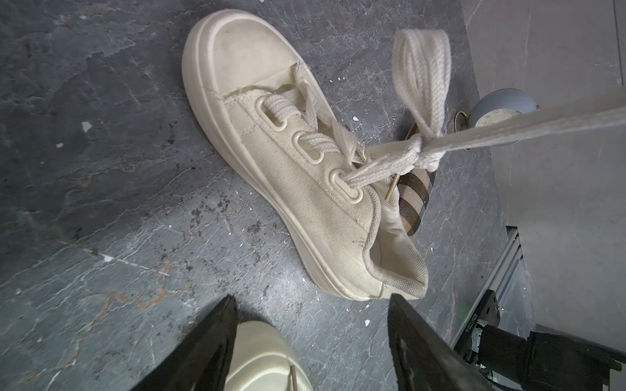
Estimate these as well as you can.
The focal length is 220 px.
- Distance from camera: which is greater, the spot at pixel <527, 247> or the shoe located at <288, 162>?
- The spot at pixel <527, 247>
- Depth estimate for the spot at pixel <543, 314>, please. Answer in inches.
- ~22.7 inches
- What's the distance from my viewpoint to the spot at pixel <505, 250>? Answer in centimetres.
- ~50.5 centimetres
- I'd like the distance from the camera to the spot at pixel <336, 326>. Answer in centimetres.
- ~23.2 centimetres
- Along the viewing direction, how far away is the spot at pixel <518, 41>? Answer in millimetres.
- ~447 millimetres
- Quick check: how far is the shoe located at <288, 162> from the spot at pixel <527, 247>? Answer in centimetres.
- ~70.8 centimetres
